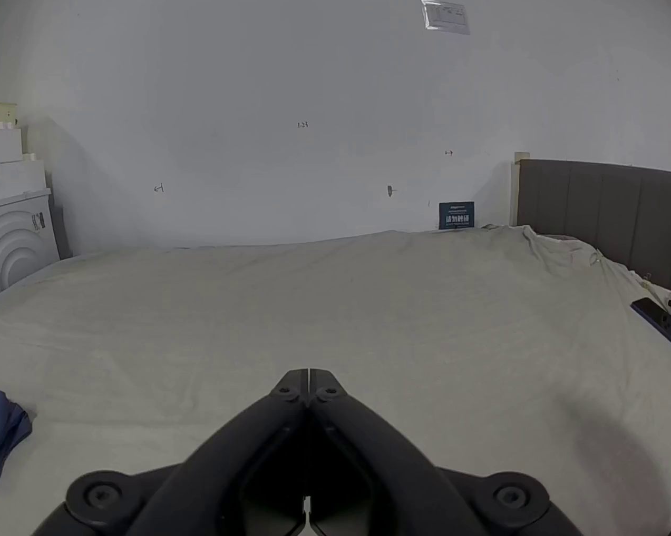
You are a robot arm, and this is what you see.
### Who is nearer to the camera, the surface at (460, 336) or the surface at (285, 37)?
the surface at (460, 336)

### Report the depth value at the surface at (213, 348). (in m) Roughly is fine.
about 0.47 m

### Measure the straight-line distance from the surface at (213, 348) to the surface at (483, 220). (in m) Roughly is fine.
about 1.23 m

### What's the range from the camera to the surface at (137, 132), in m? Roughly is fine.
about 1.00 m

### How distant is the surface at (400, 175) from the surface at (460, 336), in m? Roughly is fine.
about 0.84 m

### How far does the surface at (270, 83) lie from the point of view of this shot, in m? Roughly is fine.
about 1.00 m

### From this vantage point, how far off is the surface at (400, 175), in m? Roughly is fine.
about 1.16 m

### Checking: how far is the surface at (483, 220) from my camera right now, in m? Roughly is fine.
about 1.25 m

